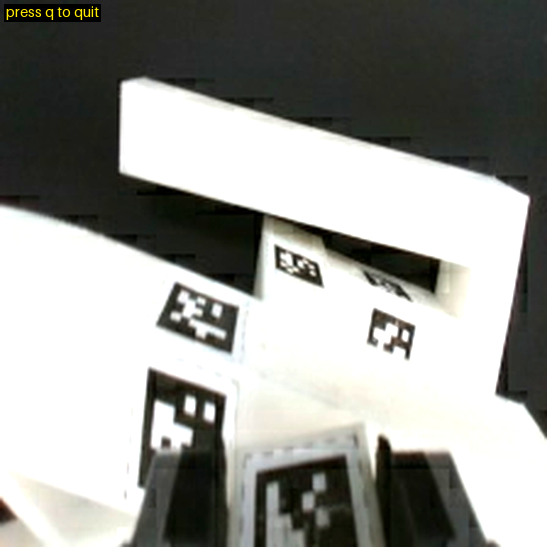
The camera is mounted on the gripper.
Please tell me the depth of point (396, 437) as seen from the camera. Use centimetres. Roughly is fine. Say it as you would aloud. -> ten centimetres
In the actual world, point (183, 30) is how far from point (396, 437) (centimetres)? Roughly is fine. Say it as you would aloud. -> fourteen centimetres
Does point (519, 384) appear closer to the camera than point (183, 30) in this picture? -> no
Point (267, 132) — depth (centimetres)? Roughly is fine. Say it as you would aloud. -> sixteen centimetres
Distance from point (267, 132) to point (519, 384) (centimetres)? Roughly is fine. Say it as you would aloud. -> sixteen centimetres
